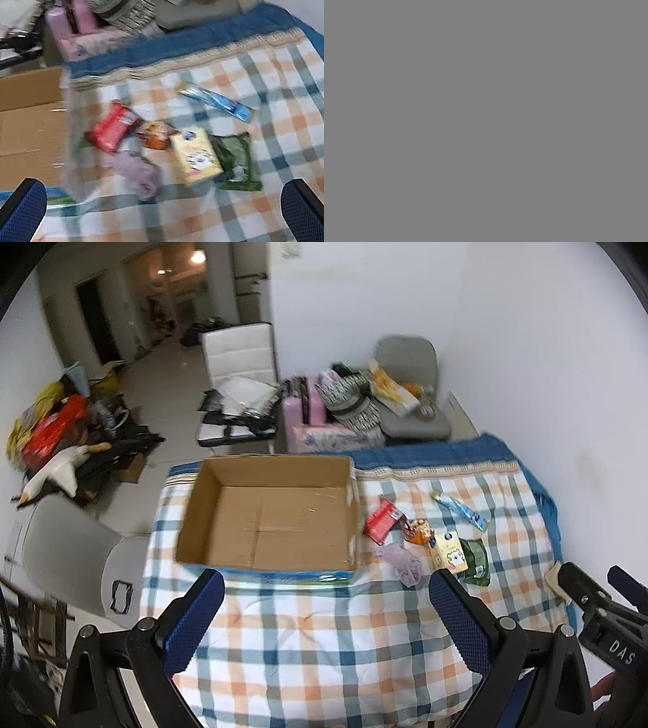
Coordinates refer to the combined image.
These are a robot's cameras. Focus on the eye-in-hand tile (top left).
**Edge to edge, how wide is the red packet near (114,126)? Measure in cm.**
Probably around 6.3 centimeters.

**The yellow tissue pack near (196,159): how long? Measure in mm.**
Maybe 101 millimeters.

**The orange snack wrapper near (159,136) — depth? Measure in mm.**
511 millimeters.

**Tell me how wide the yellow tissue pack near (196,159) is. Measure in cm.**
About 7.0 centimeters, judging by the image.

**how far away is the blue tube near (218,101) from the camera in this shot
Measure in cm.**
Its depth is about 56.4 centimeters.

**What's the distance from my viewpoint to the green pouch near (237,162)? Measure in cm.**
47.5 centimeters or so.

